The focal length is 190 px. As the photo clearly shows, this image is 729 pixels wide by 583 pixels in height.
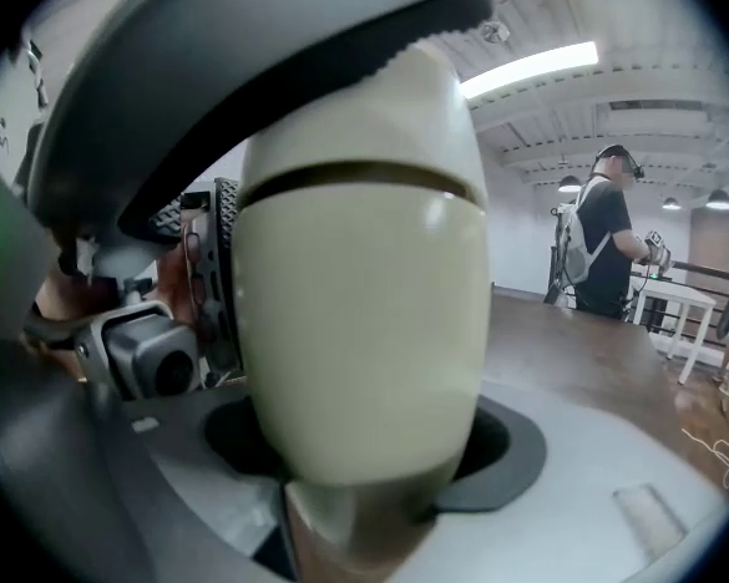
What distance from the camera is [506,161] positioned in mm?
2739

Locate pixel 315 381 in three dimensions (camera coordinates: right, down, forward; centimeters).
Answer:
(-1.6, 2.9, 5.8)

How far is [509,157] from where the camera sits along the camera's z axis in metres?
2.673

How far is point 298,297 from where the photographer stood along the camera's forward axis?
0.055m

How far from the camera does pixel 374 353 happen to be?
0.056m

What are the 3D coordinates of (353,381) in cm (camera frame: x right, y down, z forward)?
(-0.4, 2.9, 5.7)

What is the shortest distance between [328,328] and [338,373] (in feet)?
0.049

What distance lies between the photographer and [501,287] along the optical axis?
3380 mm

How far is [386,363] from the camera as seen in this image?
2.21 inches

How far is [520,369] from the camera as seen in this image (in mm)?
379

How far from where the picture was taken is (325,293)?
0.055 m

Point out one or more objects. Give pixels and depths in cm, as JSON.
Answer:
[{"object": "bottle", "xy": [360, 304], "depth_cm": 5.5}]
